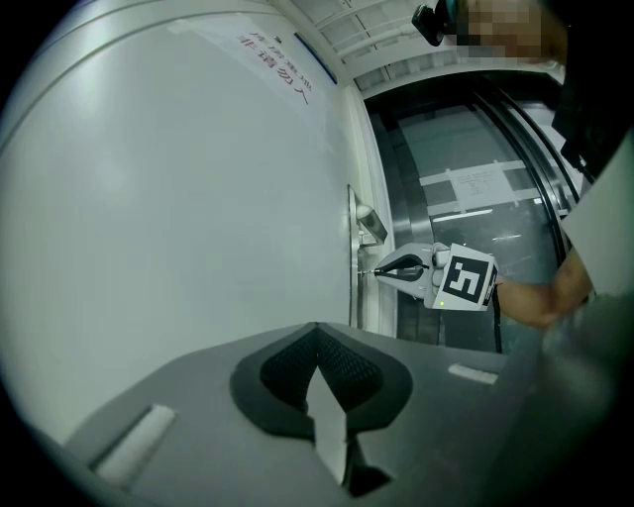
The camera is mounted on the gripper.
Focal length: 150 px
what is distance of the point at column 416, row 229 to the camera Its depth is about 0.641 m.
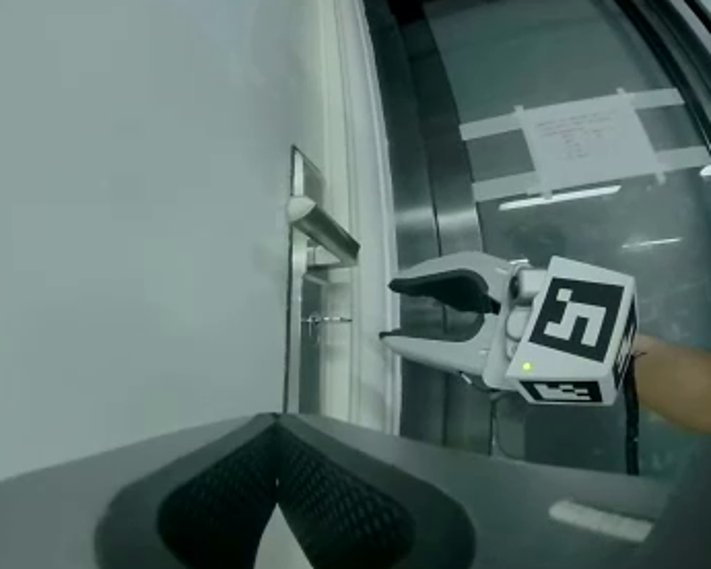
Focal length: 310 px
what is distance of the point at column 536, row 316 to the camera Its depth is about 0.211 m.
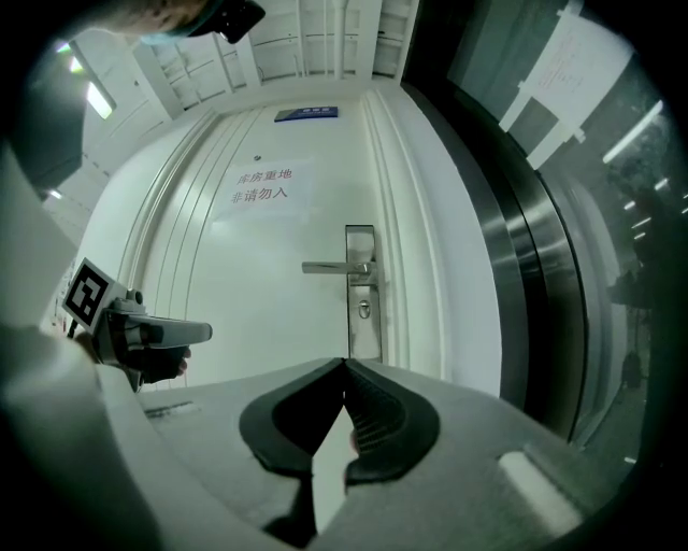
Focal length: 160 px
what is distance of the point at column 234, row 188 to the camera Its depth is about 0.427 m.
